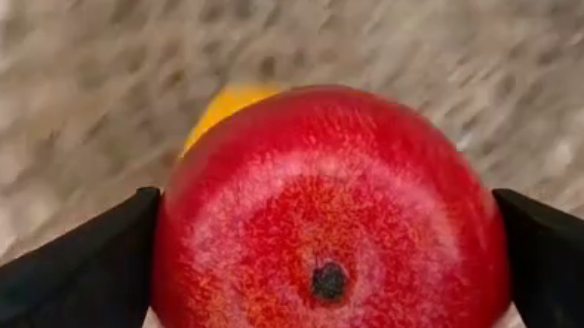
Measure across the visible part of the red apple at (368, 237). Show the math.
Real span ~ 6.5 cm
Opposite edges: (156, 237), (503, 237)
Span in the image = 503 - 156 = 347 px
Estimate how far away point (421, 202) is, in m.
0.083
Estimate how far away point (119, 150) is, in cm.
25.0
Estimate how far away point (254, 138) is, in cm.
8.8
